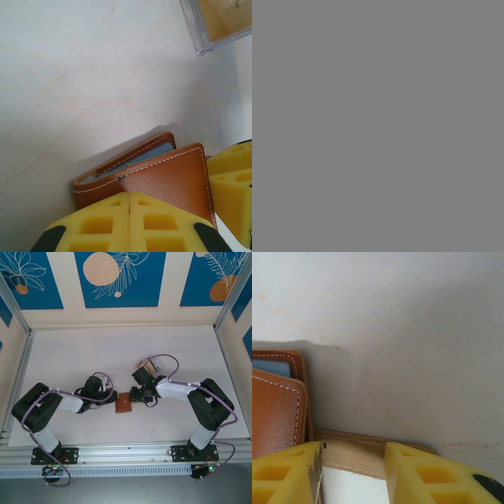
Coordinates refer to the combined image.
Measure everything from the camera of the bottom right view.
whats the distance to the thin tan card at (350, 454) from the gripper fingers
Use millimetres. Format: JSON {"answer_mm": 8}
